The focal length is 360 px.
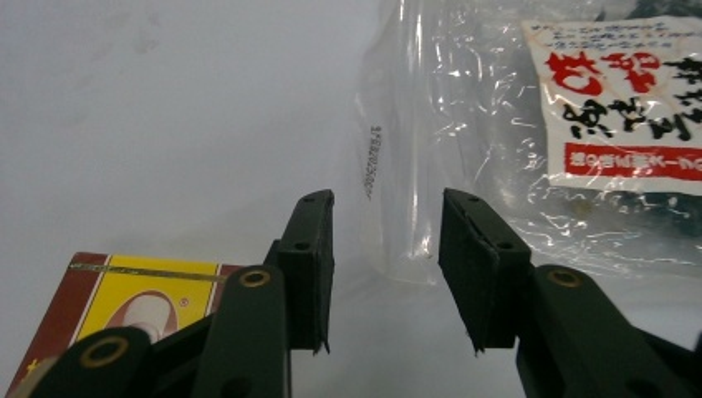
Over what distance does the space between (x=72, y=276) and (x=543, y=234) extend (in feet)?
0.571

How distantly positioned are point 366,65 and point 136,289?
151 millimetres

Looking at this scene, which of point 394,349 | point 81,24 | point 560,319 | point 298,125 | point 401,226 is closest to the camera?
point 560,319

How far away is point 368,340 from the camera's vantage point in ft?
0.422

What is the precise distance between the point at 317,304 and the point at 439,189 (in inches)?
3.92

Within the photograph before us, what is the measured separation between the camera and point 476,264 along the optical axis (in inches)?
3.13

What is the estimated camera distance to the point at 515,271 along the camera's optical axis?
7.1 centimetres

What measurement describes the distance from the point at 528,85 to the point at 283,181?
138 millimetres

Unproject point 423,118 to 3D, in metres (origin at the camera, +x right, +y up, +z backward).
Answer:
(0.036, 0.040, -0.178)

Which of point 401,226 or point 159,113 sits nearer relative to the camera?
point 401,226

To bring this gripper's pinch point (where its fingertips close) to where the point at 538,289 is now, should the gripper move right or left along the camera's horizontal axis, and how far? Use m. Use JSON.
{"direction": "right", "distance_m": 0.024}

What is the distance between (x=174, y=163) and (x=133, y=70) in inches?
2.68

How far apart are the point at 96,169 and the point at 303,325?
13.8cm

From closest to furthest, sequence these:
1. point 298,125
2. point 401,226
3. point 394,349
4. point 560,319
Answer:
point 560,319
point 394,349
point 401,226
point 298,125

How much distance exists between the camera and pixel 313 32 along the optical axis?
207mm

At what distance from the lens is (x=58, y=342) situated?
103mm

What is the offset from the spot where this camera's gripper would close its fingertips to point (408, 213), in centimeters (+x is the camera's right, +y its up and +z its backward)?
(1.4, 0.0, -4.1)

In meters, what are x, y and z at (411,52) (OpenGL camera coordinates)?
(0.035, 0.082, -0.201)

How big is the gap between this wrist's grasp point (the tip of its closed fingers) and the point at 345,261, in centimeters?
3.7

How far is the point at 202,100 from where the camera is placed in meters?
0.180

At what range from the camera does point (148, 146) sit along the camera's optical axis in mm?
165

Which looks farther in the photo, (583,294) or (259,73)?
(259,73)

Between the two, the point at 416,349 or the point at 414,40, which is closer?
the point at 416,349

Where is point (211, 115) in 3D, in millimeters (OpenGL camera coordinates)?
(-68, 41, -175)

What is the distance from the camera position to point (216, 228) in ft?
0.483

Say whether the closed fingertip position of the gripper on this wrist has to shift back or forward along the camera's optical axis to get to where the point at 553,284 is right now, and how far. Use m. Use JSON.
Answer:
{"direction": "back", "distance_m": 0.046}

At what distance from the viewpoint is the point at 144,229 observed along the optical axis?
0.146 metres
